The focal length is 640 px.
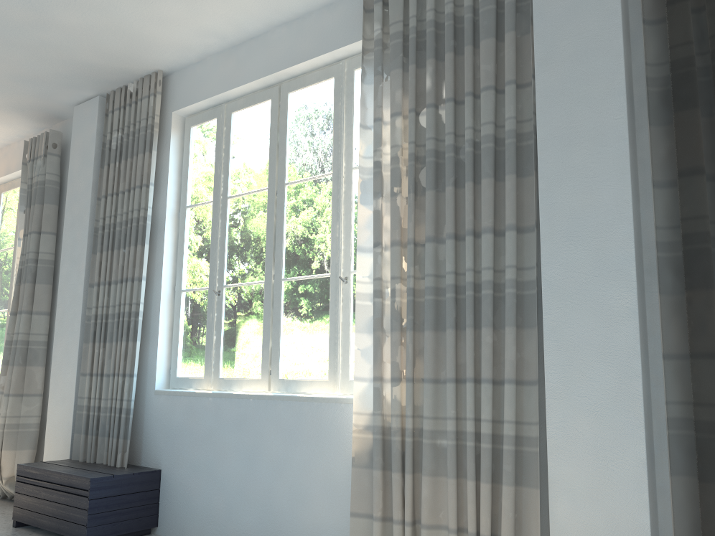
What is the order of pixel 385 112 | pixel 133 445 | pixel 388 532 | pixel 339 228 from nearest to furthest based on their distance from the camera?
pixel 388 532
pixel 385 112
pixel 339 228
pixel 133 445

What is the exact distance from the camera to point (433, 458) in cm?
288

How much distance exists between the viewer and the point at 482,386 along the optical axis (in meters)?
2.75

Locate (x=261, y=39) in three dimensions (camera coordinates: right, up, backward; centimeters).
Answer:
(-62, 149, -417)

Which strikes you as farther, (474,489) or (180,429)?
(180,429)

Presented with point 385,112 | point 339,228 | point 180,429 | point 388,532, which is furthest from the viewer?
point 180,429

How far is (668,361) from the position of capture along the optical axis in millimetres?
2393

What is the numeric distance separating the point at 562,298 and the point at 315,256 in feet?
5.25

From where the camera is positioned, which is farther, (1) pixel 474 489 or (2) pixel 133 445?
(2) pixel 133 445

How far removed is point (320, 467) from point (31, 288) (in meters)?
3.19

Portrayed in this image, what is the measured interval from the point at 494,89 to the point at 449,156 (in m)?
0.37

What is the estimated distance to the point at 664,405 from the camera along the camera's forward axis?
2415 mm

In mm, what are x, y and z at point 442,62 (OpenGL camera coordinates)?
(431, 1043, -3233)

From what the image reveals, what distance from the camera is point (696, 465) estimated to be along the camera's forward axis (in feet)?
7.25

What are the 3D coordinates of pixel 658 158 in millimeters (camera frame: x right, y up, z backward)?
(1197, 434, -2530)

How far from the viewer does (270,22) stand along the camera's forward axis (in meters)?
4.04

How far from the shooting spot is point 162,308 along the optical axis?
175 inches

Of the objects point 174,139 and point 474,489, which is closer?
point 474,489

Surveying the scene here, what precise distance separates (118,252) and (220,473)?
1.84 meters

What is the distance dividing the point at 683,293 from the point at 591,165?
24.2 inches

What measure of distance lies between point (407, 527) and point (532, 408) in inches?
31.7

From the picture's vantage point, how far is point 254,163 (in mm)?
4196

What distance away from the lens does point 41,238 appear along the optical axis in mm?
5257
